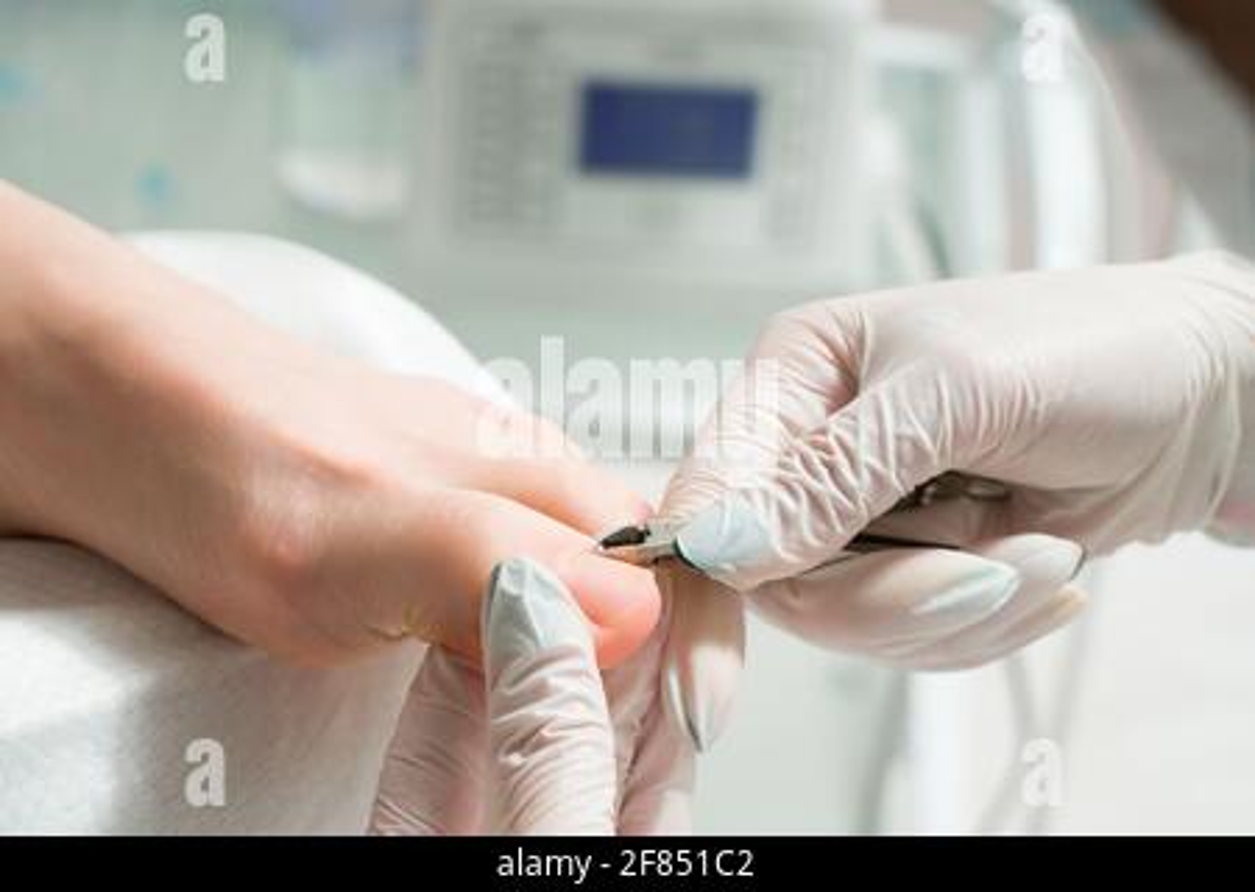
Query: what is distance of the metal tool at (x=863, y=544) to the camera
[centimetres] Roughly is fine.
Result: The metal tool at (x=863, y=544) sits about 53 cm away.
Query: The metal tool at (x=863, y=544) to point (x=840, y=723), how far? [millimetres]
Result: Somewhere around 267 mm.
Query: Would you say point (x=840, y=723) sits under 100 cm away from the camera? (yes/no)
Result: yes
